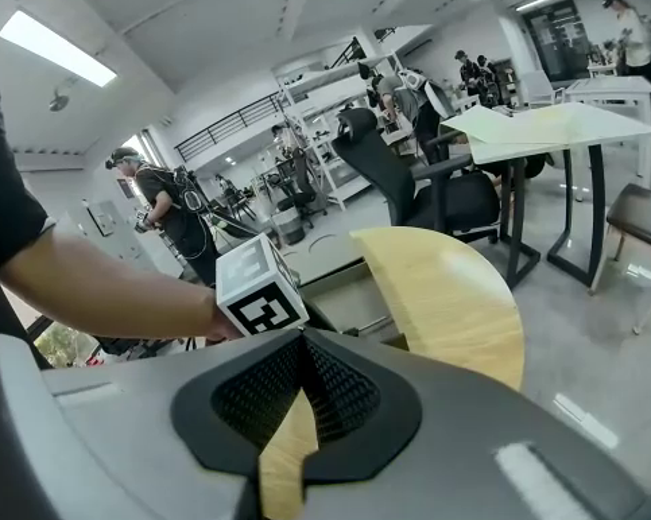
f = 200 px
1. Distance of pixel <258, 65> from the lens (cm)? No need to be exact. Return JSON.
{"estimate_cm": 219}
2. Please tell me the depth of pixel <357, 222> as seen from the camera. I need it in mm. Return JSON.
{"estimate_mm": 2366}
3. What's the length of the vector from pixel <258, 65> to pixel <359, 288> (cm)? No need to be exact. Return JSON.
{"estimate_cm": 368}
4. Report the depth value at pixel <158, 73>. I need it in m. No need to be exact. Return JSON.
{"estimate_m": 1.43}
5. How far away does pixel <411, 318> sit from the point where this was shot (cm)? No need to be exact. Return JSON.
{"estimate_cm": 30}
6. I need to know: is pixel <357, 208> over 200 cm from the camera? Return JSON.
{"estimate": true}
